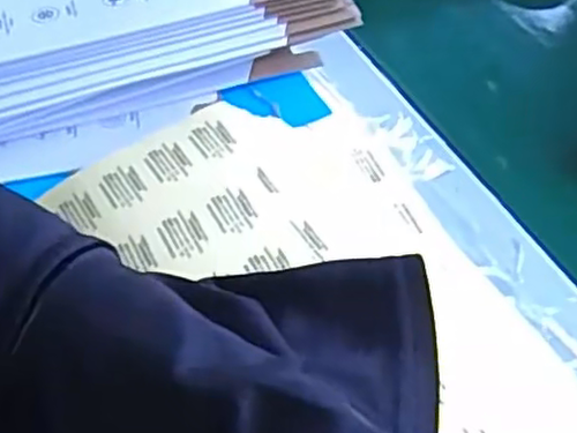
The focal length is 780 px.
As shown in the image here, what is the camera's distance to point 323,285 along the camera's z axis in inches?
11.62

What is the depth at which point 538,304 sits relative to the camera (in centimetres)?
32.5

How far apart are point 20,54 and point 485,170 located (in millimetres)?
228

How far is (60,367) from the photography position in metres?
0.237

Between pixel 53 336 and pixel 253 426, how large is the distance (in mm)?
69

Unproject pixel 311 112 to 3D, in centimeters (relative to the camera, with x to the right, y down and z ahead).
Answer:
(1.1, -5.2, 39.4)

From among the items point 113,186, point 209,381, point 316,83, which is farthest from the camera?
point 316,83

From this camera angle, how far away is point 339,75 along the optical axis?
41.7cm

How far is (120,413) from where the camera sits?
23.1 cm

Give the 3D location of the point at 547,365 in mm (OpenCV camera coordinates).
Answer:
(101, 58, 303)

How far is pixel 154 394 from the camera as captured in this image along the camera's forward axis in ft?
0.733

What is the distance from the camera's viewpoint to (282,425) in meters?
0.207

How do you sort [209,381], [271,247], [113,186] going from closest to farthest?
1. [209,381]
2. [271,247]
3. [113,186]

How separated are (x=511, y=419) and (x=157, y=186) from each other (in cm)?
17.6

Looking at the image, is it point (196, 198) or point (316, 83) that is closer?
point (196, 198)

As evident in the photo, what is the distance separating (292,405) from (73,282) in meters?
0.083

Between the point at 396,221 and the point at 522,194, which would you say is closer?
the point at 396,221

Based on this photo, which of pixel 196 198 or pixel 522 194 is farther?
pixel 522 194

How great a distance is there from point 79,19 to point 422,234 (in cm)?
18.9

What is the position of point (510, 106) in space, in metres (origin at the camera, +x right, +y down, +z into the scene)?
(0.118, -0.058, 0.418)

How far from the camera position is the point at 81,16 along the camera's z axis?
374mm

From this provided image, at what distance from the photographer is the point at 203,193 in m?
0.338
